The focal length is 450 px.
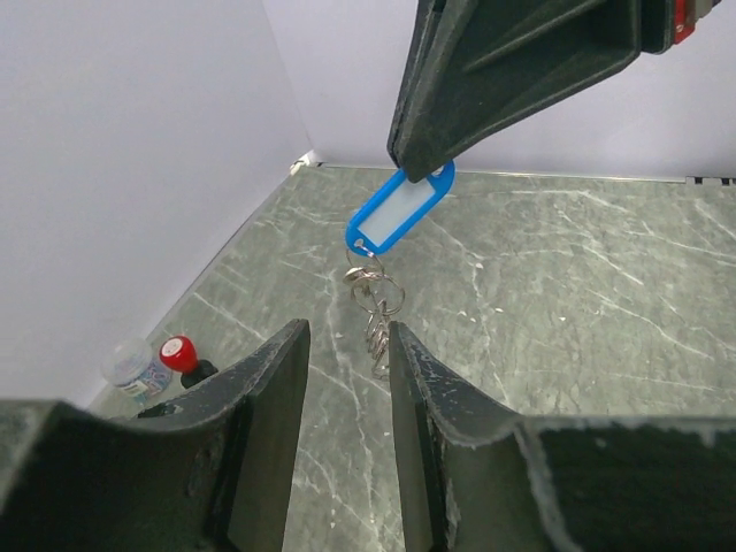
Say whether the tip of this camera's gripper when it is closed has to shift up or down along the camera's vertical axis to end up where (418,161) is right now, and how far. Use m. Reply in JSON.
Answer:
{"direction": "up", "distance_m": 0.057}

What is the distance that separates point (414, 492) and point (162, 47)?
25.91 inches

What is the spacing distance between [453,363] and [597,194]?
0.33 meters

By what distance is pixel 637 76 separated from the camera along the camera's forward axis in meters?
0.57

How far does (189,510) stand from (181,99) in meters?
0.66

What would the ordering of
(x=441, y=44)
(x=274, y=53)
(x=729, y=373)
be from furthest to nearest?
(x=274, y=53) > (x=729, y=373) > (x=441, y=44)

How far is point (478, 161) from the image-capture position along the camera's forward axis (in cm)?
74.9

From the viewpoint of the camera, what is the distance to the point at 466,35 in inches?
5.01

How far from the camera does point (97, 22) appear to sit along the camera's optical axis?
504mm

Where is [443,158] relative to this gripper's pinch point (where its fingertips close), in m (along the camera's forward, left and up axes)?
(0.000, -0.024, 0.059)

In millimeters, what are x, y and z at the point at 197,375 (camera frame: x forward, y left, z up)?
(509, 192, -109)

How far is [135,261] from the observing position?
0.60m

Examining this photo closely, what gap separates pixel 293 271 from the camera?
638 mm

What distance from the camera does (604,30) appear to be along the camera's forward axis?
13.8 centimetres

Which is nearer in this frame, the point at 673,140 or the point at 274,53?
the point at 673,140

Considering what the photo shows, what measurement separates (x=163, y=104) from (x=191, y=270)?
0.24 m

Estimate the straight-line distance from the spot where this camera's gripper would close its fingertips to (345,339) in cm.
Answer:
38.6

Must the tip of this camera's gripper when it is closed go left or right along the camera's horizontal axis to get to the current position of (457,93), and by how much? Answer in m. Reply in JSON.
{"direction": "right", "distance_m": 0.026}

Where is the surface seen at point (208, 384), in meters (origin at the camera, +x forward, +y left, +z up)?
(0.091, 0.032, -0.021)

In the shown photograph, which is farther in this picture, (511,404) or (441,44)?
(511,404)

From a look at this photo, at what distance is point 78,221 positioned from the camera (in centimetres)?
52.3

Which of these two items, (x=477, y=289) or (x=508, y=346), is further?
(x=477, y=289)

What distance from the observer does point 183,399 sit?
0.273 feet

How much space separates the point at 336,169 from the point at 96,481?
793 mm

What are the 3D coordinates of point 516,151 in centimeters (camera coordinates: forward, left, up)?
(70.9, -23.7, 20.2)

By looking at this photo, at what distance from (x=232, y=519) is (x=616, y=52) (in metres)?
0.16

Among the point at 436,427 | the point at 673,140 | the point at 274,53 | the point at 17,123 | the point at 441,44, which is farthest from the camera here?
the point at 274,53
